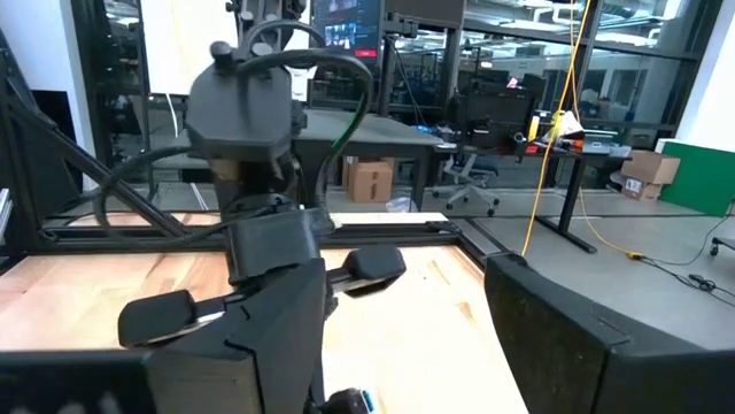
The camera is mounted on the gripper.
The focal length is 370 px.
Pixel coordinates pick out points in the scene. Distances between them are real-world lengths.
Prompt: Compute the norm of the vector from point 295,331 to point 562,43.
Response: 4.44 metres

Prompt: Point 411,63 farther than point 332,351 by?
Response: 3.08 metres

Prompt: What's farther from the viewpoint: point 686,304 or point 706,156?
Response: point 706,156

Prompt: How far from point 686,304 is point 332,351?
Response: 2.60 metres

Prompt: Answer this for the image: point 295,331 closer to the camera than point 562,43? Write 1 for yes and 0 for no.
Response: 1

